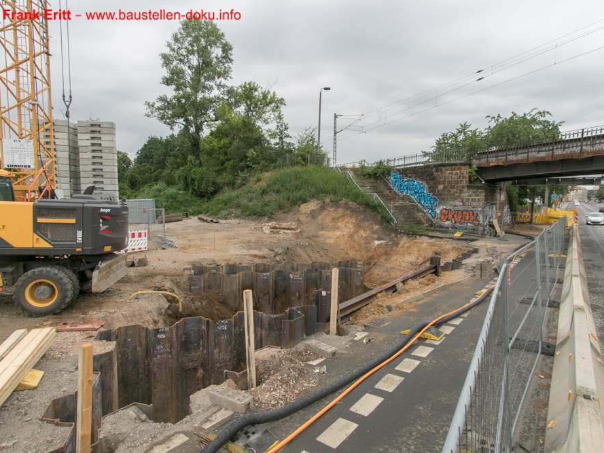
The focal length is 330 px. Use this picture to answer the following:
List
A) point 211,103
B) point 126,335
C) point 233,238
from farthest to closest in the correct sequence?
point 211,103 > point 233,238 > point 126,335

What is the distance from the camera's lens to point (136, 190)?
43059 millimetres

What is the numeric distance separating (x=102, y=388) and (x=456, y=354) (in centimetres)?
543

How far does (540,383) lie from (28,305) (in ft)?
30.7

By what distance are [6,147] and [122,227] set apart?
997 centimetres

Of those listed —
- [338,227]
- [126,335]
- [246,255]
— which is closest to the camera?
[126,335]

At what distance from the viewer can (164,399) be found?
6093mm

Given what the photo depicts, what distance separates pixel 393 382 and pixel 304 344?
1.77 m

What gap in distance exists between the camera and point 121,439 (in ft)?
12.9

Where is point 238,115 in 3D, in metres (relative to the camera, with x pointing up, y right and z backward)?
(10.89, -6.16, -33.07)

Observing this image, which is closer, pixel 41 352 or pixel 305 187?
pixel 41 352

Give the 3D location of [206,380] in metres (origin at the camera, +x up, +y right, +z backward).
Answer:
(-2.82, -1.73, -6.19)

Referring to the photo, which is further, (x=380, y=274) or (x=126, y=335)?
(x=380, y=274)

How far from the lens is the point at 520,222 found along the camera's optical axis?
33.3 m

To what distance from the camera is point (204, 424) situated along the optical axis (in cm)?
385

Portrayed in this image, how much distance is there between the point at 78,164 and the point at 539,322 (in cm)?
2063

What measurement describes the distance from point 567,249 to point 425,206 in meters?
10.9

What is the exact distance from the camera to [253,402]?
4211mm

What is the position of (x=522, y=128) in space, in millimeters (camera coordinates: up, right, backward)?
(10040, 22594, -33394)

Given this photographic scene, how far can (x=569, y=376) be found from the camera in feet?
12.7

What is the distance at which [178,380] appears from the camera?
611 cm

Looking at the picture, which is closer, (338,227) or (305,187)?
(338,227)

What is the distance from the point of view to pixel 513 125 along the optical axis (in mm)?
34371
